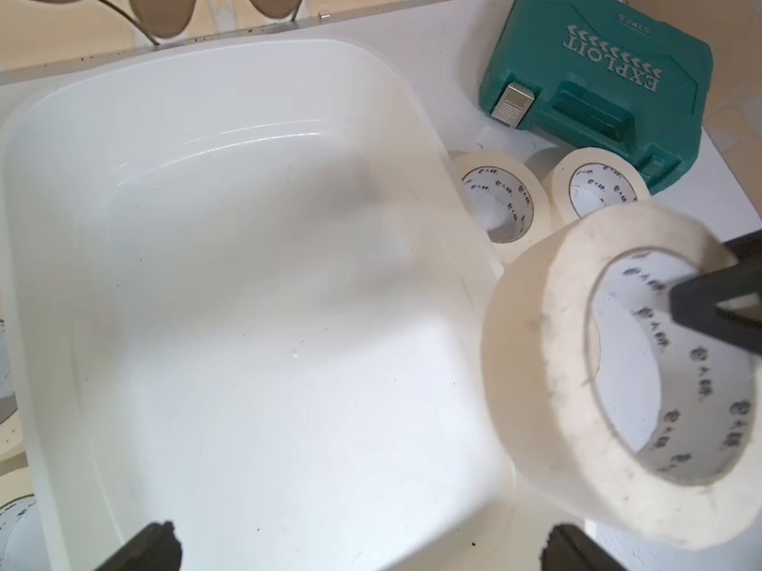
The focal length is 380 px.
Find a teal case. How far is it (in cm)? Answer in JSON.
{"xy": [617, 75], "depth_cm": 41.9}
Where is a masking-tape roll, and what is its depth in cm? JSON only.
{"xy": [686, 491], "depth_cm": 13.2}
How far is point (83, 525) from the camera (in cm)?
22.9
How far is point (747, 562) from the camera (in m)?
0.36
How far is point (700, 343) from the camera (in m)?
0.16
